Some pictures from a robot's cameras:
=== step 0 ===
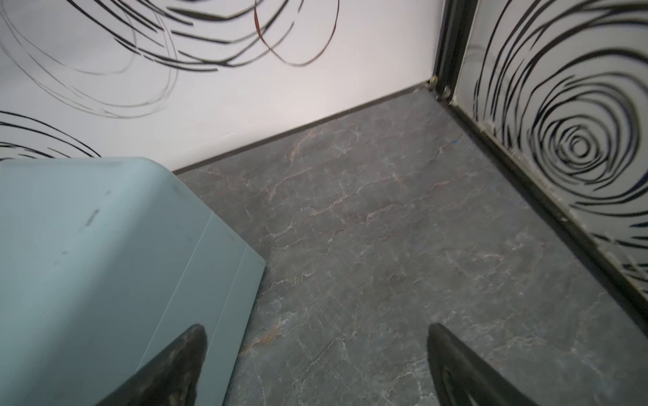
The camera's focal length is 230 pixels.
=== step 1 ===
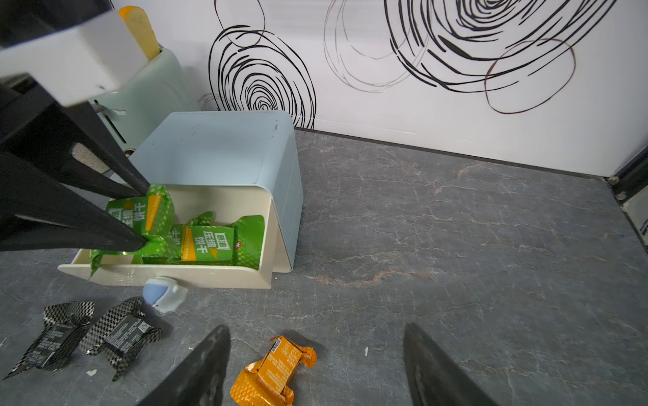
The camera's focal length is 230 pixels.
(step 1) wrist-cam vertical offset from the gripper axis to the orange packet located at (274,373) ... 7 in down
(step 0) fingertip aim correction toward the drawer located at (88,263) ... 4 in to the left, 1 in up
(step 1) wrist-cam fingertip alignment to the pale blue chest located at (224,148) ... 4 in to the left, 1 in up
